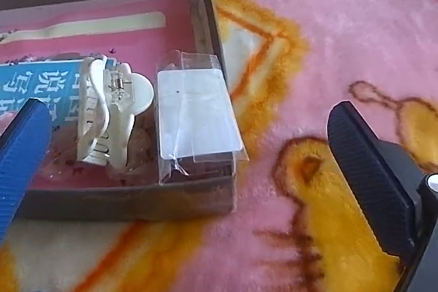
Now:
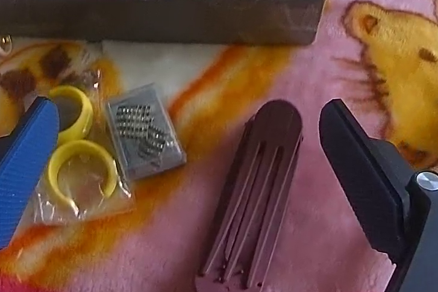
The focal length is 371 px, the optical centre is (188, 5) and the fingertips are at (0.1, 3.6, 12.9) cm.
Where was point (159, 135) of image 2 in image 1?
out of view
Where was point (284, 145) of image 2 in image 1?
out of view
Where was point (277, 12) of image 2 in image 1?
[173, 197]
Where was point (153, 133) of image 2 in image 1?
out of view
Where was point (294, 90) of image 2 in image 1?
[202, 285]
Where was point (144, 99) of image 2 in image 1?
out of view
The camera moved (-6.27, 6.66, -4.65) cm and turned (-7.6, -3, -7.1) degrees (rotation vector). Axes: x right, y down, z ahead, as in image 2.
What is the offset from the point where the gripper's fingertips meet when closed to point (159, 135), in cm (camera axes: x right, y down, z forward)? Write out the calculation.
In image 1: out of view, so can't triangulate
Estimated depth: about 17.3 cm
Right of the camera: about -1.4 cm
Down from the camera: about 6.3 cm
Offset = (right, down, depth) - fingertips = (-1.4, 6.3, 17.3) - (0.1, 3.6, 12.9) = (-1.5, 2.7, 4.4) cm
Would the fingertips close on that exact spot? no
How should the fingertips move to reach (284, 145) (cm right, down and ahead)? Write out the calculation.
In image 1: out of view, so can't triangulate
Estimated depth: about 16.7 cm
Right of the camera: about 4.6 cm
Down from the camera: about 6.8 cm
Offset = (right, down, depth) - fingertips = (4.6, 6.8, 16.7) - (0.1, 3.6, 12.9) = (4.5, 3.2, 3.8) cm
Would the fingertips close on that exact spot? no
